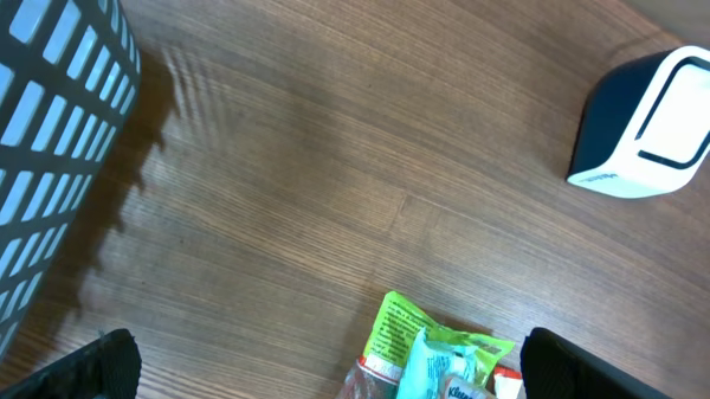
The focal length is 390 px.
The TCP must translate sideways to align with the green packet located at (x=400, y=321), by six centimetres to the right.
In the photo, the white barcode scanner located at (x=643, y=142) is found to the right of the gripper.
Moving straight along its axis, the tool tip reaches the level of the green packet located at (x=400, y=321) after nineteen centimetres.
